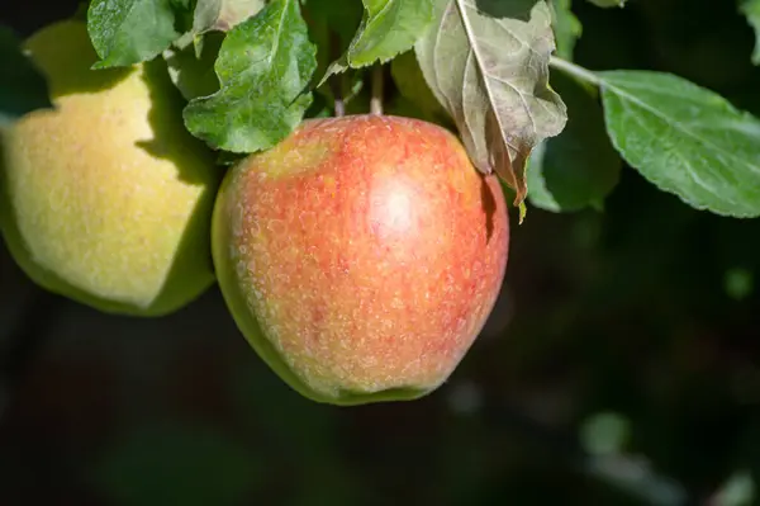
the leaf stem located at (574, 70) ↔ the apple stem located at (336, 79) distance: 67 mm.
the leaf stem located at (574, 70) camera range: 467 mm.
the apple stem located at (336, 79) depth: 450 mm.
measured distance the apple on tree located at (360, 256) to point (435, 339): 31 mm.
